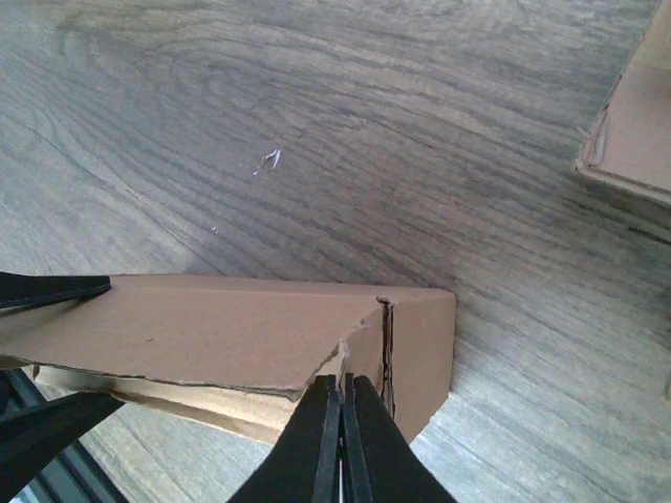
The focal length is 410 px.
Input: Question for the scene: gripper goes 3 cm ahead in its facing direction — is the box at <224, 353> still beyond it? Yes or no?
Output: No.
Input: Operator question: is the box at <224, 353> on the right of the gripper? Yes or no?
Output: No.
